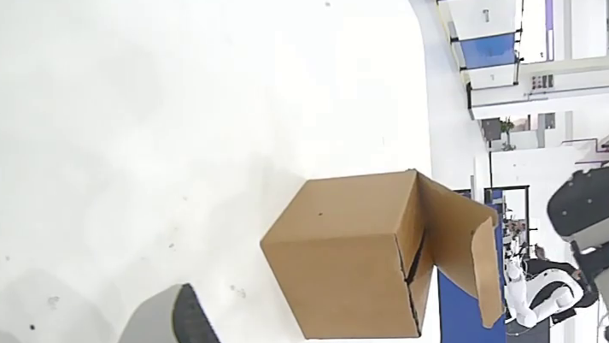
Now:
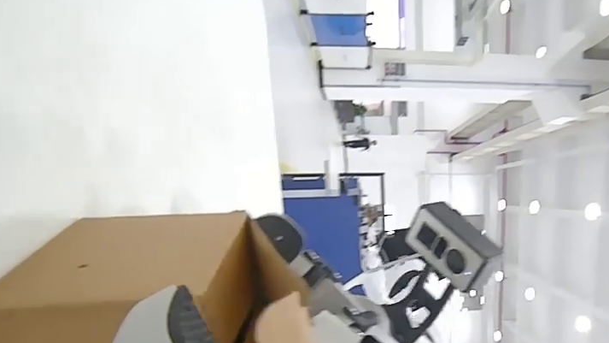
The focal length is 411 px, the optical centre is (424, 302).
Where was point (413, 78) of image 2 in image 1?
[562, 88]
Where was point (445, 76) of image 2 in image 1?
[596, 82]
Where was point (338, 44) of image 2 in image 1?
[486, 65]
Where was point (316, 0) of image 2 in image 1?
[466, 26]
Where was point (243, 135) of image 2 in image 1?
[402, 147]
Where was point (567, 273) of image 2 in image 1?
out of view
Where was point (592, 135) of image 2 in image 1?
out of view
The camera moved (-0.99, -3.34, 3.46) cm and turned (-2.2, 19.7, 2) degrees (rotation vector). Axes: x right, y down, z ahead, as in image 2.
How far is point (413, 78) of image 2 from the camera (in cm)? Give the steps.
Match in image 1: (562, 88)
Lens distortion: small
With the camera's turn undone = (562, 88) rotated by (2.2, -19.7, -2) degrees = (410, 77)
Disparity in x = 410 - 413 = -3 px, too small to triangulate
Depth ~ 516.7 cm
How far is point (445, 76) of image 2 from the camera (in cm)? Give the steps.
Match in image 1: (596, 82)
Lens distortion: small
With the camera's turn undone = (596, 82) rotated by (2.2, -19.7, -2) degrees = (440, 75)
Disparity in x = 440 - 445 = -5 px, too small to triangulate
Depth ~ 509.4 cm
